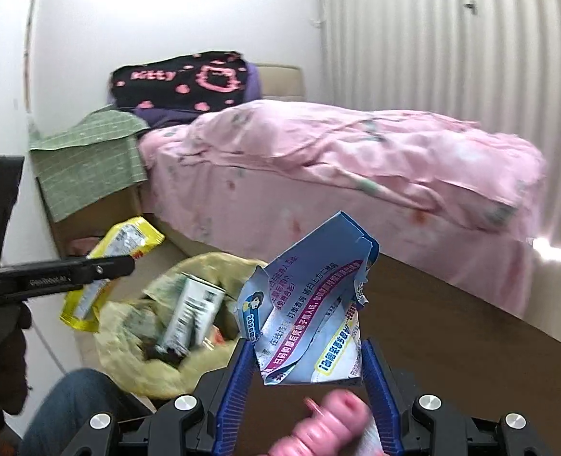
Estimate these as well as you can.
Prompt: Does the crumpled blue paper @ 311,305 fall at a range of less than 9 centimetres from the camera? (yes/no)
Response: No

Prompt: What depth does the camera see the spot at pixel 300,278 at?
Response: Its depth is about 12.2 centimetres.

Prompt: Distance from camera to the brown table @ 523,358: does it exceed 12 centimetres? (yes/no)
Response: Yes

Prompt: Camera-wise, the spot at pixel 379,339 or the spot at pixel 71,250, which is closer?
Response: The nearer one is the spot at pixel 379,339.

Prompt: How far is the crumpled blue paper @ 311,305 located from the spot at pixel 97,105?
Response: It comes to 208.8 centimetres.

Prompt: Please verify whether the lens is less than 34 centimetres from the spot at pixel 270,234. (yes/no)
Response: No

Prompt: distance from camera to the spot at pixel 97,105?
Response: It's 156.9 centimetres away.

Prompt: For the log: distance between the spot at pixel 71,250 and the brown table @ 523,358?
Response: About 219.3 centimetres, straight-line.

